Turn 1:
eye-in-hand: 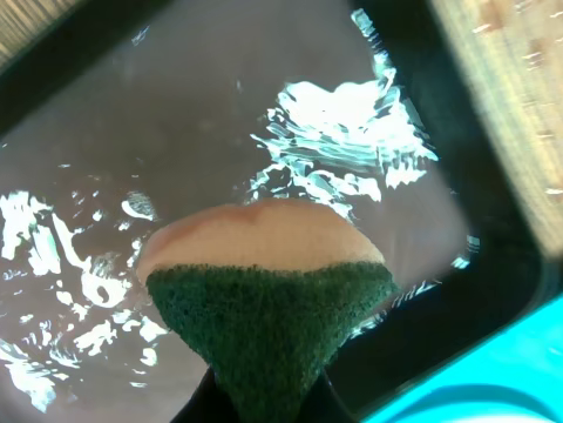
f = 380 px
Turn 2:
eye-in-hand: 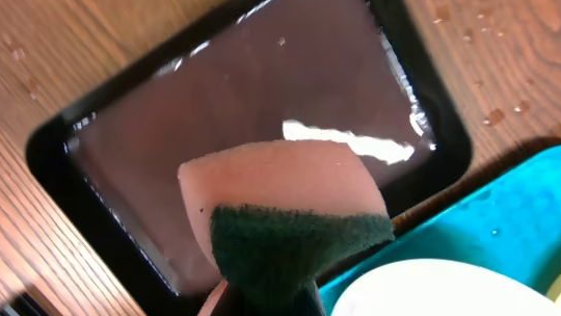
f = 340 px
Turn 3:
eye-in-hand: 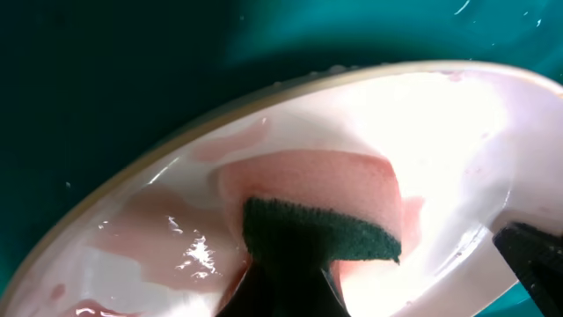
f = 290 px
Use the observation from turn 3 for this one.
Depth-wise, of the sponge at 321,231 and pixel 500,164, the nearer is the sponge at 321,231.
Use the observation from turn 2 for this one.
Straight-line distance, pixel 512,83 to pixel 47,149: 36.1 cm.
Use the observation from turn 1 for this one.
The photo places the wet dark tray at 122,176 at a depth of 15.7 cm.
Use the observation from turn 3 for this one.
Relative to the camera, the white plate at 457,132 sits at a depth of 8.5 cm.
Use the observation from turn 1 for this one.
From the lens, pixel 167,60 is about 14.4 cm away.
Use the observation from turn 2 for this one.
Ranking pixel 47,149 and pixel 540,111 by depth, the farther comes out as pixel 540,111.
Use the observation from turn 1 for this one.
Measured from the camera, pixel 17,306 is 17.0 cm away.
